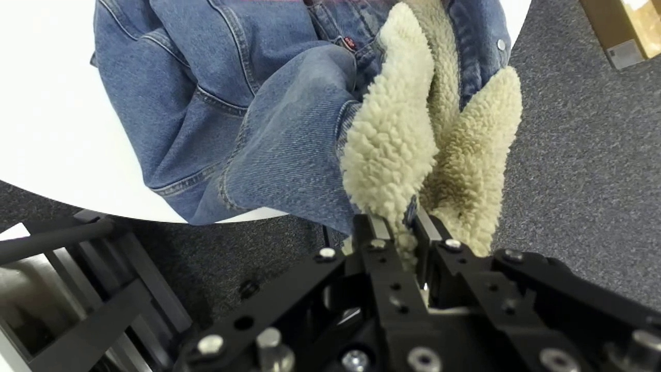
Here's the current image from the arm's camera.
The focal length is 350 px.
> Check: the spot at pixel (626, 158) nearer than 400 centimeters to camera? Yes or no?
yes
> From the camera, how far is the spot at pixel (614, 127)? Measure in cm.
161.5 centimeters
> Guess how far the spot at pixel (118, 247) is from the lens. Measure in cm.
109.5 centimeters
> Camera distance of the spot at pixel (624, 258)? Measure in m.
1.617 meters
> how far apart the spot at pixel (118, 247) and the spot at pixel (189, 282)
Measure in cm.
25.1 centimeters
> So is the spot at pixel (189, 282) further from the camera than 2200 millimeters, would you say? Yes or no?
no
